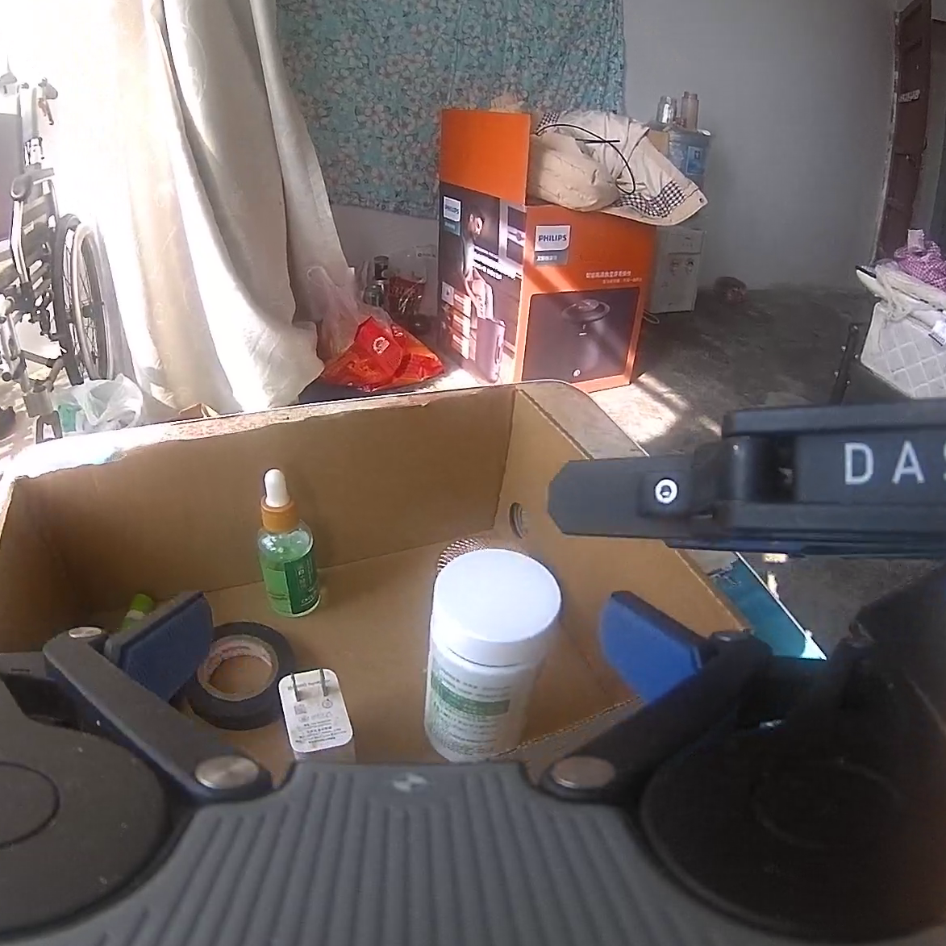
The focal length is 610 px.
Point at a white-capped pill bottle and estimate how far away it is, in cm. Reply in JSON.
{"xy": [494, 665], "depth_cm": 24.3}
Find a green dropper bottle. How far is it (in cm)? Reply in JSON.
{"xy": [289, 552], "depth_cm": 35.1}
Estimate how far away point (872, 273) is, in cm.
118.1
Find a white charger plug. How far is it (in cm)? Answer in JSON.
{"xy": [317, 718], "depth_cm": 26.4}
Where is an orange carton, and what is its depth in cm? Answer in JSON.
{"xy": [547, 278], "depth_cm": 141.2}
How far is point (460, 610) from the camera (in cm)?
24.3
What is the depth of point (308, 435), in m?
0.356
